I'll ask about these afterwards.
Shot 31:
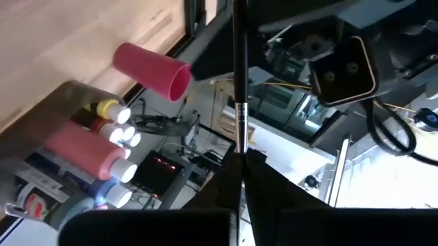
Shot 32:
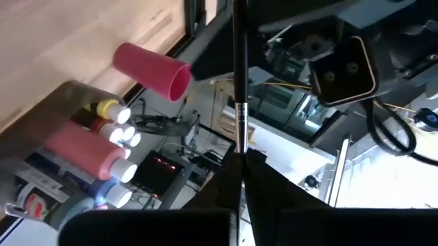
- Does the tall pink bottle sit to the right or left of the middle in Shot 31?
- Left.
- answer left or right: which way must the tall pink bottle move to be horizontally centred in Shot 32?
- Right.
